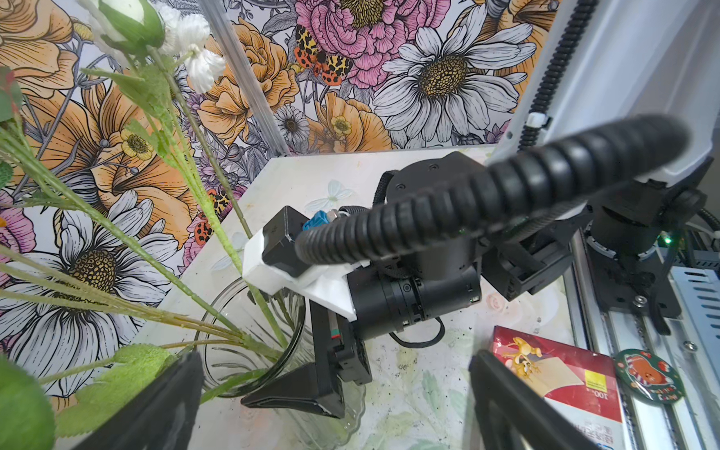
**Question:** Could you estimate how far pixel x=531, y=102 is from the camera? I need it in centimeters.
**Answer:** 18.0 cm

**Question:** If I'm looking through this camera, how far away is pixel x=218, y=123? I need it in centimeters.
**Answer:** 69.0 cm

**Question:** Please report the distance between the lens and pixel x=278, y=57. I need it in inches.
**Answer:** 27.2 in

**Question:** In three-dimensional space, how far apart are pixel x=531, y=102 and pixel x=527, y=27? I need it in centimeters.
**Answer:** 48.2 cm

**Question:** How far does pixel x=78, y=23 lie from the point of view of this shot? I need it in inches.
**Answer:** 16.5 in

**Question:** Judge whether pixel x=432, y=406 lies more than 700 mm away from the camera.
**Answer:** no

